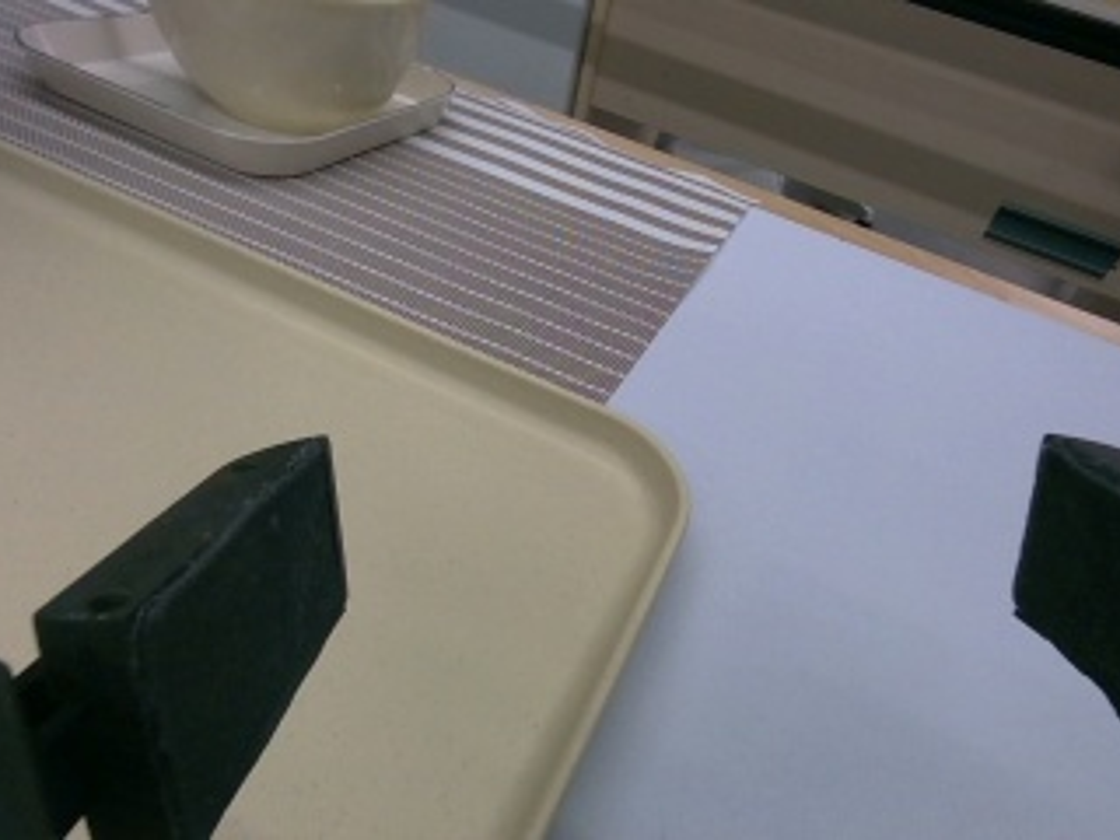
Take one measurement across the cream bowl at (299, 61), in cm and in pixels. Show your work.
Physical size ≈ 9.4 cm
Edges: (180, 66), (407, 66)
Size in pixels = 407 - 180 = 227 px
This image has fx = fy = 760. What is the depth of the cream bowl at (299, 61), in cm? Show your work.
Depth = focal length × physical size / size in pixels = 760 × 9.4 / 227 = 31.5 cm
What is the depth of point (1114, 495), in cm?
7.7
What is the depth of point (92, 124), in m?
0.312
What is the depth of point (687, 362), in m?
0.276
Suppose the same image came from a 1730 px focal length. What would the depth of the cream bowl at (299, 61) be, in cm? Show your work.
Depth = focal length × physical size / size in pixels = 1730 × 9.4 / 227 = 71.6 cm
